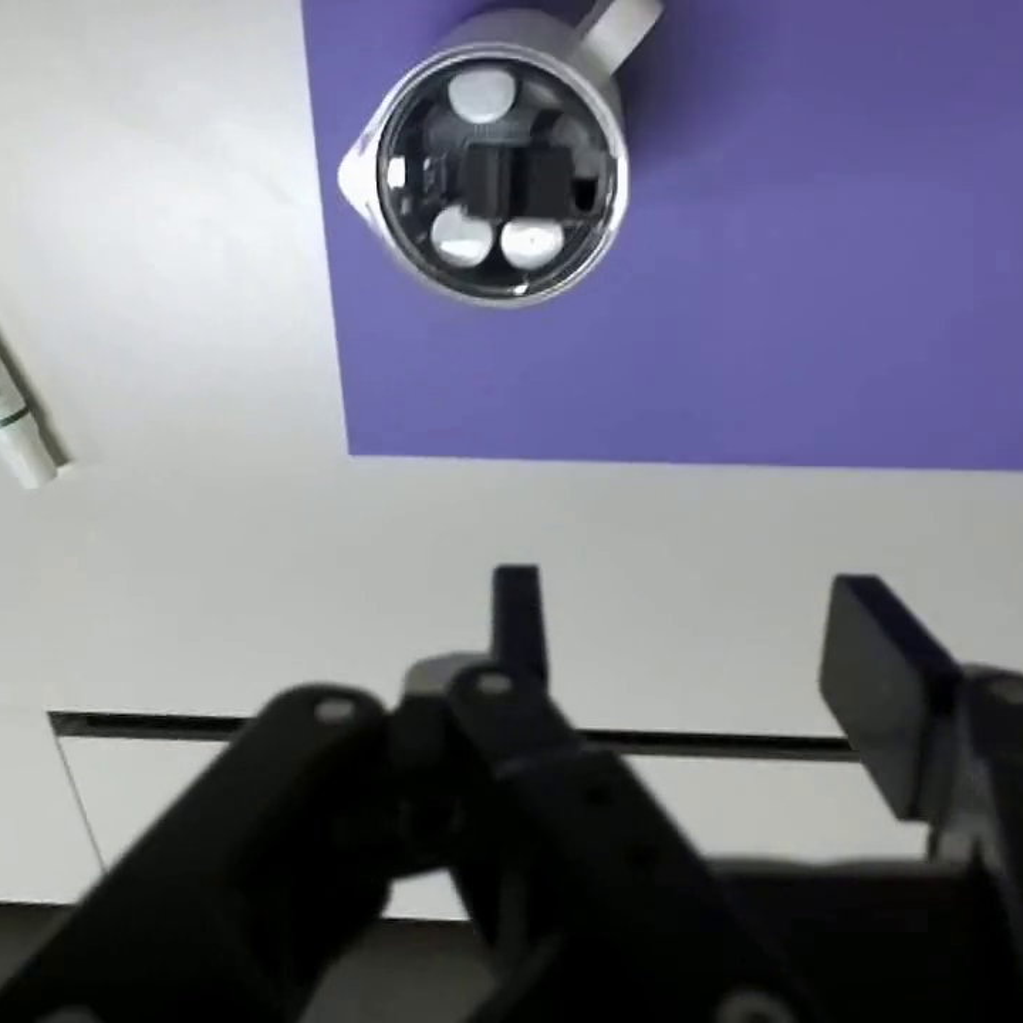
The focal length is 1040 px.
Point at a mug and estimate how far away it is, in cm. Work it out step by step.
Position in the image: (486, 161)
Edge pixels: (373, 118), (628, 163)
Size in the image = √((628 - 373)² + (163 - 118)²) = 259 px
True size ≈ 8.1 cm
Depth = focal length × true size / size in the image = 1040 × 8.1 / 259 = 32.5 cm
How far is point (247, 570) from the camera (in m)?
0.55
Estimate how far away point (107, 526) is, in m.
0.54
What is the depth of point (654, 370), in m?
0.47
